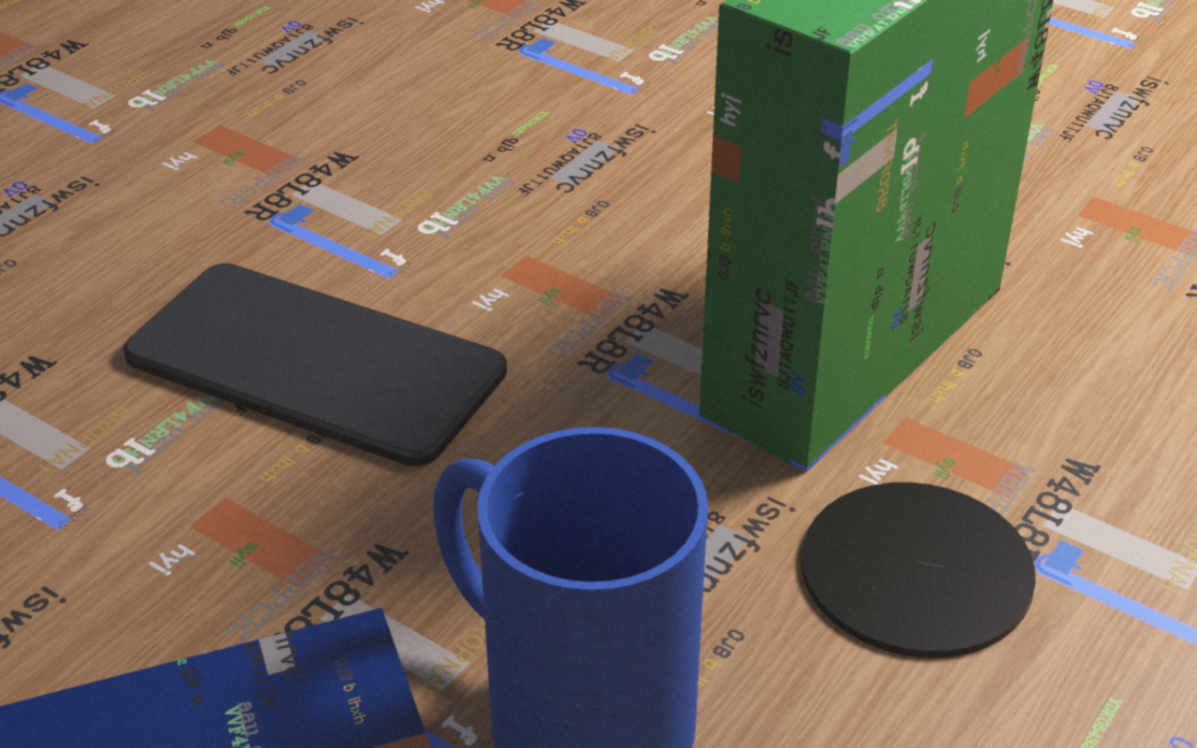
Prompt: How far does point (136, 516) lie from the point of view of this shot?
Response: Depth: 0.692 metres.

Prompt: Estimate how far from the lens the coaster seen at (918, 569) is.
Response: Maybe 0.664 metres.

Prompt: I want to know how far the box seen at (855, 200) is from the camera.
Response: The camera is 0.637 metres from the box seen at (855, 200).

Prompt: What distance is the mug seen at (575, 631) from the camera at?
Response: It's roughly 0.529 metres from the lens.

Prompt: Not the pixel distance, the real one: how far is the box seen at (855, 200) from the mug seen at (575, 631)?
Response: Roughly 0.205 metres in a straight line.

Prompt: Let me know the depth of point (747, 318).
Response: The camera is 0.686 metres from point (747, 318).

